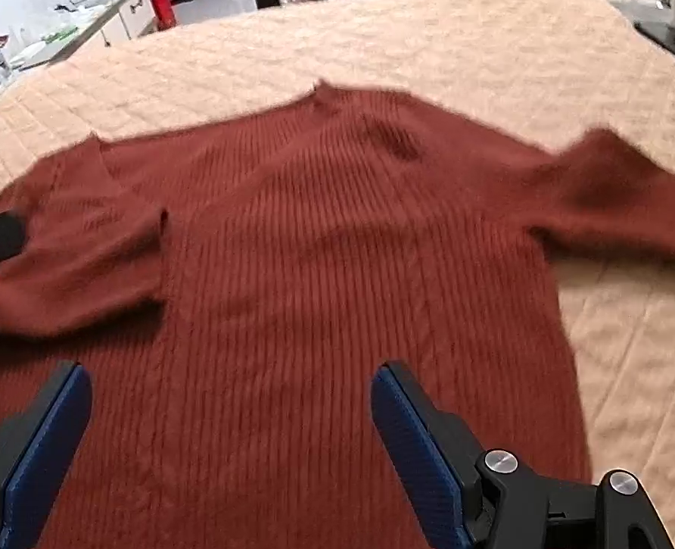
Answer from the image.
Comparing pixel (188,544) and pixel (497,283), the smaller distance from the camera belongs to pixel (188,544).
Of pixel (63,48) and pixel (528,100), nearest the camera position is pixel (528,100).
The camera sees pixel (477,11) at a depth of 43 cm.
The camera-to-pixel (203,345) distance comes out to 19 cm.
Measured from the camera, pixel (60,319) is 21 cm away.
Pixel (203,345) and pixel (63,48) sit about 200 cm from each other.
